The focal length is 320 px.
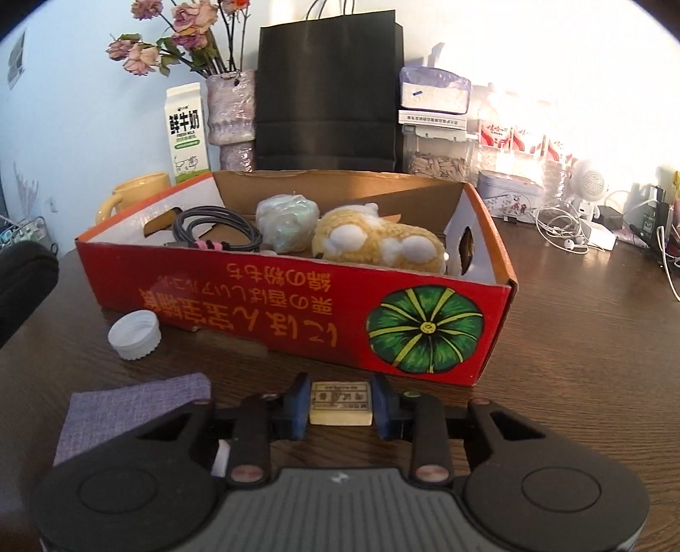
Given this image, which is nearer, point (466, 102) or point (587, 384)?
point (587, 384)

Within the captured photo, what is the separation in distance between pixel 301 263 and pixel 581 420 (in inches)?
7.51

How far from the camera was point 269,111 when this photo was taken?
1.567 feet

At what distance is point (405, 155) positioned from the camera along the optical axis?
0.46 metres

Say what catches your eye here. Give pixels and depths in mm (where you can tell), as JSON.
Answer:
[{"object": "purple cloth", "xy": [128, 407], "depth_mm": 137}, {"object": "yellow-and-white plush toy", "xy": [378, 243], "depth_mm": 223}, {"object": "coiled grey cable", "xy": [212, 231]}, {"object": "small cream eraser", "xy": [341, 403], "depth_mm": 147}, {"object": "white bottle cap", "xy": [134, 328], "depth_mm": 191}]

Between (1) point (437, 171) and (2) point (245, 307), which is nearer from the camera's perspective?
(2) point (245, 307)

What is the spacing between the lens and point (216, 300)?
18.3 cm

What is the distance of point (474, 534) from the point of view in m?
0.04

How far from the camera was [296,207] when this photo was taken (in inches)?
11.07

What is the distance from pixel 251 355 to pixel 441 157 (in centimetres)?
41.5

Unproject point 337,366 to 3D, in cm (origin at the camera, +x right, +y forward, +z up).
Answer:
(-0.2, 18.7, -3.6)

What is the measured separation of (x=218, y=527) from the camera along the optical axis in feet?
0.13

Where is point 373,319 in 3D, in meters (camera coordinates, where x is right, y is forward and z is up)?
(0.016, 0.160, -0.007)

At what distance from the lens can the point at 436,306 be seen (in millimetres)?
145

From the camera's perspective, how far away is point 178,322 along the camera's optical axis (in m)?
0.21

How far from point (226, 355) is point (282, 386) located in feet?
0.15

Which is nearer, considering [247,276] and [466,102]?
[247,276]

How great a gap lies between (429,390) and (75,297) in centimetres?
36.2
